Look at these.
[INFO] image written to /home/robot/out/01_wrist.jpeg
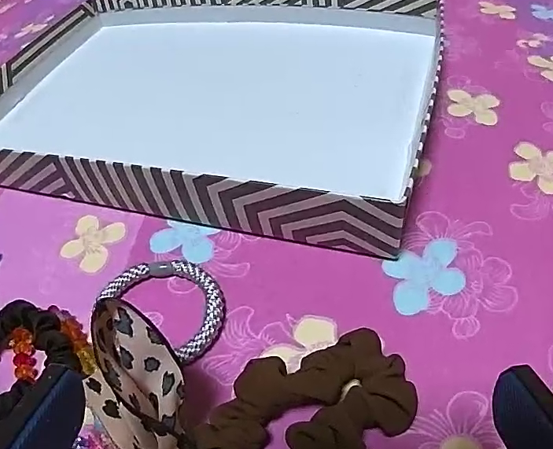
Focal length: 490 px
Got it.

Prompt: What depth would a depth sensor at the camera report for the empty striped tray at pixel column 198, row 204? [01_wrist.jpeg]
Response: 22.5 centimetres from the camera.

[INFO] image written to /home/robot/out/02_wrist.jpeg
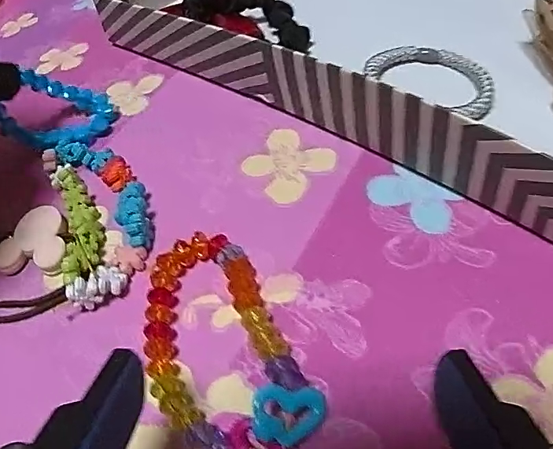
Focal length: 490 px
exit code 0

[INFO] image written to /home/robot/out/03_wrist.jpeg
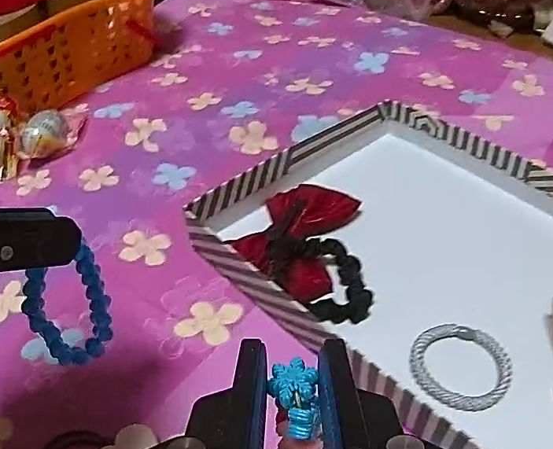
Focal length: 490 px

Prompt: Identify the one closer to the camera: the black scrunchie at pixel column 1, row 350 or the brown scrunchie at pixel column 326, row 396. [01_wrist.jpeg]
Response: Going with the brown scrunchie.

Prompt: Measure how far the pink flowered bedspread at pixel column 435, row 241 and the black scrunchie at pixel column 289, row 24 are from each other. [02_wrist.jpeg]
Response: Looks like 14.3 centimetres.

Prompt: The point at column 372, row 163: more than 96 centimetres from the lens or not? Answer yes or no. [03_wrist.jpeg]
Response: No

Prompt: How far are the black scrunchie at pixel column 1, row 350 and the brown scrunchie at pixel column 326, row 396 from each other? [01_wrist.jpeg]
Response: I get 15.8 centimetres.

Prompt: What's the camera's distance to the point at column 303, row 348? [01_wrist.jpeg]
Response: Close to 18.9 centimetres.

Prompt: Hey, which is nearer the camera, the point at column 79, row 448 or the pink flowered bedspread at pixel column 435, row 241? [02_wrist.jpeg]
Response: Should be the point at column 79, row 448.

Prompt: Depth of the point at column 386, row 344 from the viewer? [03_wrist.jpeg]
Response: The depth is 27.2 centimetres.

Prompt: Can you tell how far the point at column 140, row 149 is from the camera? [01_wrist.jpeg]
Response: Looks like 28.9 centimetres.

